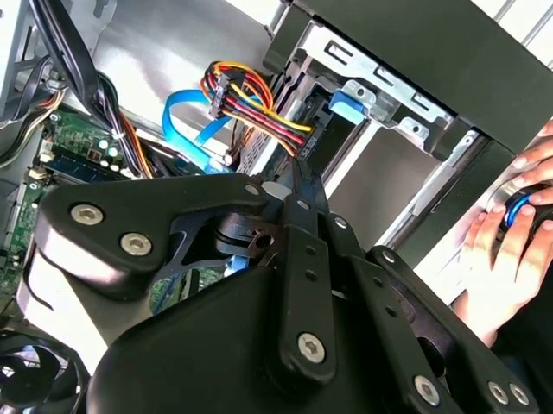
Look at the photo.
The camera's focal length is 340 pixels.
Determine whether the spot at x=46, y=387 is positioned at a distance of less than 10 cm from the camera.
no
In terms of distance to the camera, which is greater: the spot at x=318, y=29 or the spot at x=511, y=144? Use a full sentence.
Of the spot at x=318, y=29 and the spot at x=511, y=144, the one sitting further away is the spot at x=511, y=144.
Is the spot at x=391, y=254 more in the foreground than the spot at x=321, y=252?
no
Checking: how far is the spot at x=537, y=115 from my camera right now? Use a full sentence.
Measured from the camera, the spot at x=537, y=115 is 15.6 cm away.
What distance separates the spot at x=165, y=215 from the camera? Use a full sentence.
The spot at x=165, y=215 has a depth from the camera of 8.5 cm.
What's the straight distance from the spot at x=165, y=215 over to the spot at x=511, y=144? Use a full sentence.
The vector from the spot at x=165, y=215 to the spot at x=511, y=144 has a length of 16.3 cm.
